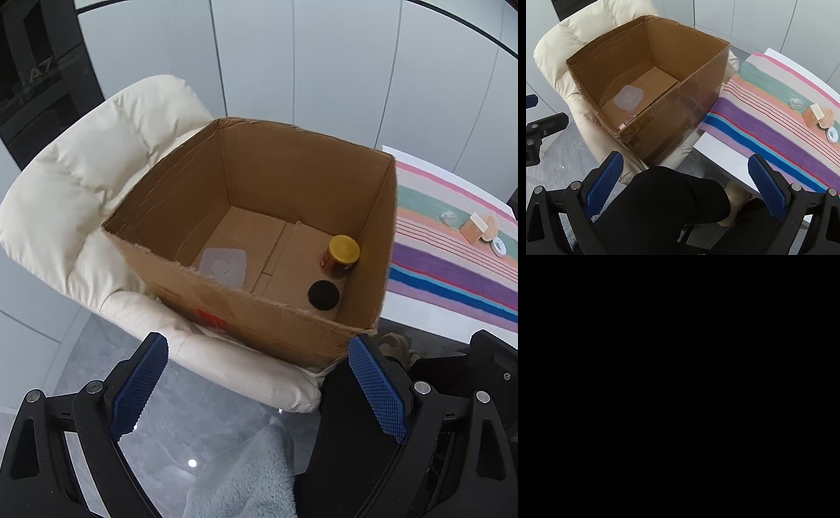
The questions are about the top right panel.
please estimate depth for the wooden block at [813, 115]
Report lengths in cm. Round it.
31cm

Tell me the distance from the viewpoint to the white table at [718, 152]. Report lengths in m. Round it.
0.35m

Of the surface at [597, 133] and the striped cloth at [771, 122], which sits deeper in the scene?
The striped cloth at [771, 122]

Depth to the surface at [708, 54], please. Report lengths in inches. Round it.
13in

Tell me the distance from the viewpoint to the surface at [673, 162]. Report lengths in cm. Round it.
41cm

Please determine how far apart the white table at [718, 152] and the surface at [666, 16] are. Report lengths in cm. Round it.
120cm

